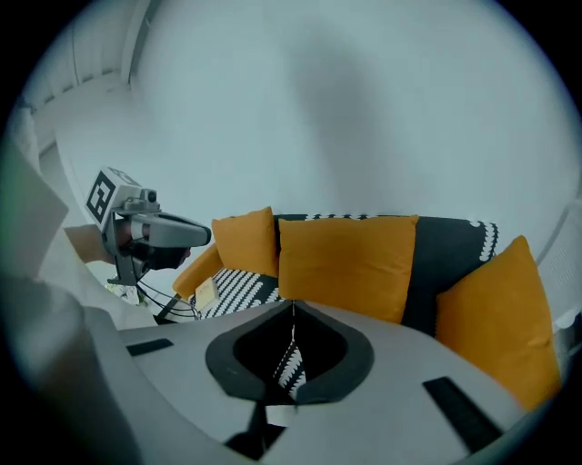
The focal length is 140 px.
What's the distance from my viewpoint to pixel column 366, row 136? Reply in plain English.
The distance between the lens and pixel column 366, row 136 is 35.3cm.
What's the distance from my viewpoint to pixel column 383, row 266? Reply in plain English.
The distance between the lens and pixel column 383, row 266 is 36.9cm.
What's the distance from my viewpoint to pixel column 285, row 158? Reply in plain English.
The distance between the lens and pixel column 285, row 158 is 54.4cm.
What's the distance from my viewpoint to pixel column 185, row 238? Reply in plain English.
The distance between the lens and pixel column 185, row 238 is 14.7cm.
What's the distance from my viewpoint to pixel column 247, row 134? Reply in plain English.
The distance between the lens and pixel column 247, row 134 is 55.0cm.
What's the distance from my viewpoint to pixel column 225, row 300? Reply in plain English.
The distance between the lens and pixel column 225, row 300 is 72.9cm.
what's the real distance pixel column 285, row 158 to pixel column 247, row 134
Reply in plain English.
The distance from pixel column 285, row 158 to pixel column 247, row 134 is 23.0cm.
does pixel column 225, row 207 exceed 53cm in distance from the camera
Yes
